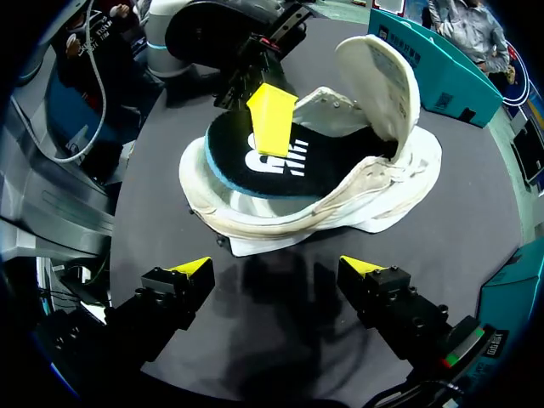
The camera sees pixel [169, 153] at a depth of 255 mm.
The photo places pixel [190, 149] at a depth of 98 mm.
The straight-line distance between pixel [161, 258] and the shoe at [340, 205] is 223 mm.
From the lens, the shoe at [340, 205] is about 103 mm away.
